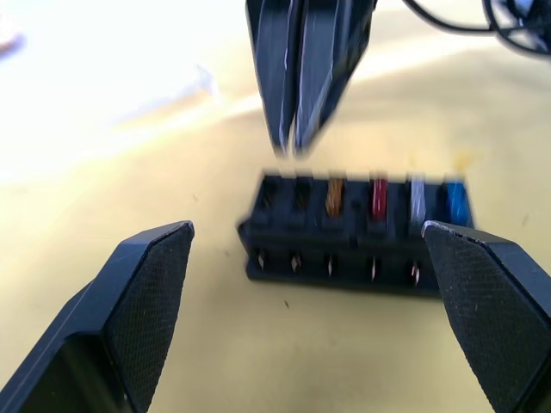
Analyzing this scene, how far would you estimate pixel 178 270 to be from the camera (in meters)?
0.091

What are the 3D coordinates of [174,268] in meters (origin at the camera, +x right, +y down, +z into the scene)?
(-0.025, 0.015, 0.088)

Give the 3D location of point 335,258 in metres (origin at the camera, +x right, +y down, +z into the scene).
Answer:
(0.026, 0.021, 0.142)

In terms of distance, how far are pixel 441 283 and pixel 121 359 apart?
8.1cm

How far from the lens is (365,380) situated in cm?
12.3

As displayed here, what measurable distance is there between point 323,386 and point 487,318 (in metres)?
0.074

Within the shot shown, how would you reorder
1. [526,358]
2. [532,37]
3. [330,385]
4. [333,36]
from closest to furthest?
[526,358]
[333,36]
[330,385]
[532,37]

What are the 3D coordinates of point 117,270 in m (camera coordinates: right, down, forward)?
(-0.031, 0.012, 0.068)

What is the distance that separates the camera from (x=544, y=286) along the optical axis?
0.204 ft

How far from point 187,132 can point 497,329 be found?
22.3 cm

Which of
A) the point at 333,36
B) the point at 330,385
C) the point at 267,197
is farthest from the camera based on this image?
the point at 267,197

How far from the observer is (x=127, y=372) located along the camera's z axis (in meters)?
0.063

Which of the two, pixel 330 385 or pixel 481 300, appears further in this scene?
pixel 330 385

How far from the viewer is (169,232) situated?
0.086 m

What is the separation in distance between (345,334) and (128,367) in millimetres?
97

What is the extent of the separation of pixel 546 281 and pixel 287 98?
79 millimetres

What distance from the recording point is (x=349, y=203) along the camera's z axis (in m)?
0.144

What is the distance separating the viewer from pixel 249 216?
0.489 feet

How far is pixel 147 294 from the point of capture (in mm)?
70

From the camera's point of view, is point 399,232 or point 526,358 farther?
point 399,232

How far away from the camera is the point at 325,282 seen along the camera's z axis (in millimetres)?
146

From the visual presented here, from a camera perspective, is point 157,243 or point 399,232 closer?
point 157,243

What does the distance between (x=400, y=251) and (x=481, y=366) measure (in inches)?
2.41
